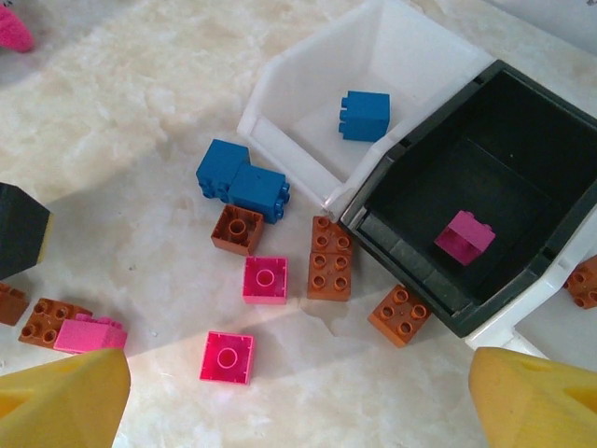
<question>Closer to the gripper's fingertips: the blue lego at <364, 114> or the black container at <401, 246>?</question>
<answer>the black container</answer>
<question>Sideways direction to move the gripper toward the white container at <281, 98>?</question>
<answer>left</answer>
<question>To reach the black container at <401, 246>, which vertical direction in the picture must the white container at <281, 98> travel?</question>
<answer>down</answer>
<question>After a forward step of 20 centimeters, would the gripper's fingertips sit beyond the white container at <281, 98>?</question>
<answer>no</answer>
